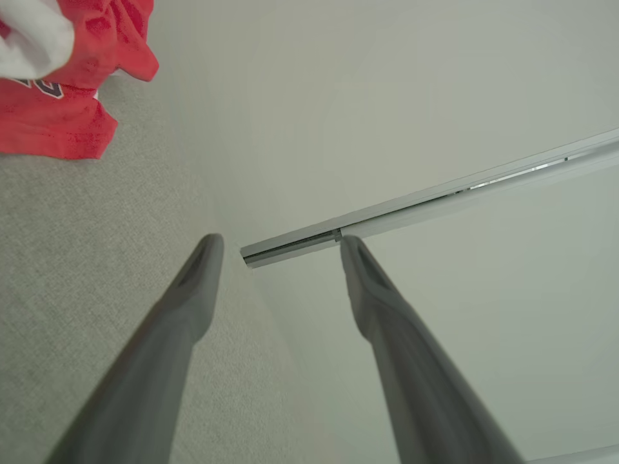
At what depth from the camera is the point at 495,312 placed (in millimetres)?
836

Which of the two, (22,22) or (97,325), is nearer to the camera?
(22,22)

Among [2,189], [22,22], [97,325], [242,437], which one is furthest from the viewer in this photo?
[242,437]

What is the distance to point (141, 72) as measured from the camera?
24.4 centimetres

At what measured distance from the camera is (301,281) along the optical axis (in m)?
0.82

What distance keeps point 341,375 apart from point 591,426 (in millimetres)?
719

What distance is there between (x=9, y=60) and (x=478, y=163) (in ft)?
2.43

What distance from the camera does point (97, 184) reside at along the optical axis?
21.2cm

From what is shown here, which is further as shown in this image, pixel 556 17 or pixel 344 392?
pixel 344 392

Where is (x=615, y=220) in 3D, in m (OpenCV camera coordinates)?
(0.699, -0.026, 0.726)

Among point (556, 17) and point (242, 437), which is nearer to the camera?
point (242, 437)

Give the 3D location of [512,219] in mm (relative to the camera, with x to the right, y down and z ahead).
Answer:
(458, -28, 727)

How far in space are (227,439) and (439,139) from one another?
0.63 metres

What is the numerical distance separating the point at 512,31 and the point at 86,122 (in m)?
0.70

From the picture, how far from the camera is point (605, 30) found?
0.56m

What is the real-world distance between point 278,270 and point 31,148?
658 millimetres

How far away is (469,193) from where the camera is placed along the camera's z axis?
2.334ft

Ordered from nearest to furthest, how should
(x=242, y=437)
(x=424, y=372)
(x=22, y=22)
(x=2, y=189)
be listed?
(x=424, y=372) → (x=22, y=22) → (x=2, y=189) → (x=242, y=437)

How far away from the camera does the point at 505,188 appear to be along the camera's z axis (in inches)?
27.53

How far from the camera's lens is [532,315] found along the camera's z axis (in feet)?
2.75

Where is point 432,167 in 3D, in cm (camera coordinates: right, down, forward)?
(26.1, -13.8, 67.9)

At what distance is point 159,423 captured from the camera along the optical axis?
5.7 centimetres

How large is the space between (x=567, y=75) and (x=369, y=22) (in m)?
0.40
